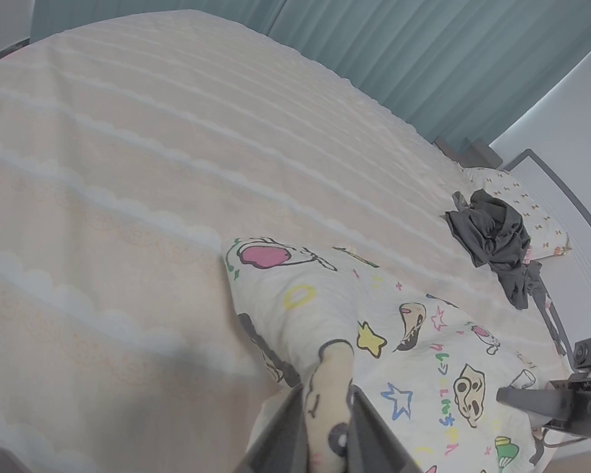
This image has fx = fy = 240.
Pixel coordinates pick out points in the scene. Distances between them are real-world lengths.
Give an estimate of the distance between the point at (517, 125) and the point at (232, 248).
2.137 m

Is the point at (510, 121) or the point at (315, 467) the nearer one?
the point at (315, 467)

How much farther than the point at (373, 233) is the point at (434, 255) from the camera?
0.048 m

Camera distance of the point at (171, 426)?
0.088 m

Given the point at (232, 248) and the point at (517, 125), return the one closer to the camera.
the point at (232, 248)

